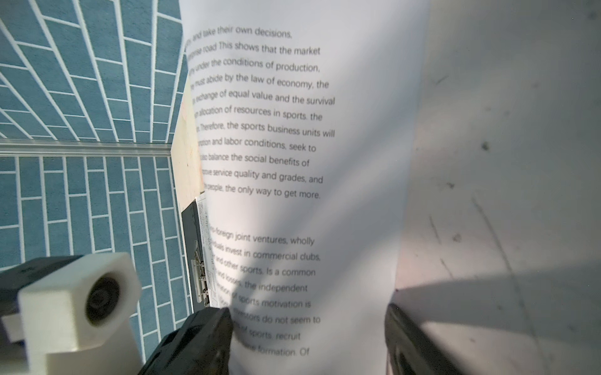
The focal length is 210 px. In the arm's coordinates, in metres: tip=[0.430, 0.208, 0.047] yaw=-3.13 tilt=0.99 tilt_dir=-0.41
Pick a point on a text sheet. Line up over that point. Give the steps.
Text sheet: at (293, 162)
Going straight down, the gripper lands at: (303, 315)
Gap right in the image ≈ 0.001 m
Gap up in the image ≈ 0.063 m
Image right, in the arm's axes = (cos(yaw), sin(yaw)) = (cos(-3.13), sin(-3.13)) = (-1.000, -0.012)
Image up, in the arm's axes = (-sin(yaw), cos(yaw)) = (0.012, -1.000)
Move = gap right × image right + gap up × image up = 0.001 × (-1.000, -0.012) + 0.063 × (0.012, -1.000) = (0.000, -0.063) m
Goal = tip + move = (0.430, 0.208) + (0.000, -0.063) = (0.430, 0.145) m
Distance to move = √(0.000² + (-0.063)²) = 0.063 m
Lined up to begin with (within 0.02 m)? 0.063 ≥ 0.02, so no
